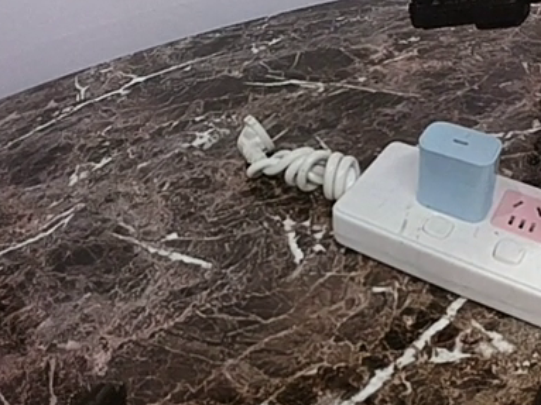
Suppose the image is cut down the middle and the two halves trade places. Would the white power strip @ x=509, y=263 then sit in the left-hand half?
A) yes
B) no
A)
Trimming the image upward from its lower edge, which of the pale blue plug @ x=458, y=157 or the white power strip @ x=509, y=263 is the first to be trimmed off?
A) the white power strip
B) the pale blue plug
A)
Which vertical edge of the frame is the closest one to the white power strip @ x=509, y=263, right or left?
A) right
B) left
A)
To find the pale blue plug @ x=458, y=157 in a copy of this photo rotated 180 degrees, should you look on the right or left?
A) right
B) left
B)
